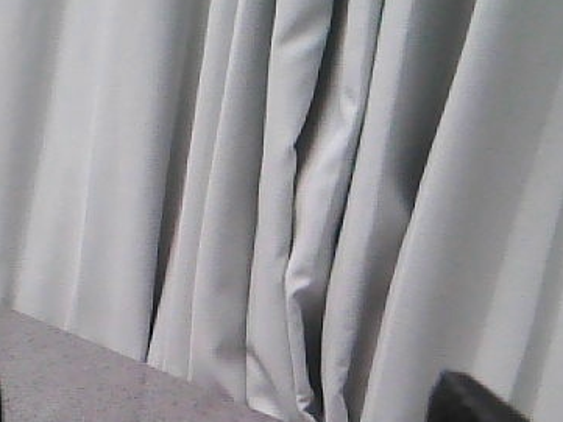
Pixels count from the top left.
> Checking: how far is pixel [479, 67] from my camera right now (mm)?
Looks like 605 millimeters.
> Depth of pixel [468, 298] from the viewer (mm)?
It's about 647 millimeters away.
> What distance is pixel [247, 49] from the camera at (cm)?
About 68.1 centimeters.
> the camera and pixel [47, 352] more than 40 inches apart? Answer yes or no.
No
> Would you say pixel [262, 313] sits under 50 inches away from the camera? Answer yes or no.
Yes
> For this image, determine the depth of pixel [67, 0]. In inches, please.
32.4 inches.
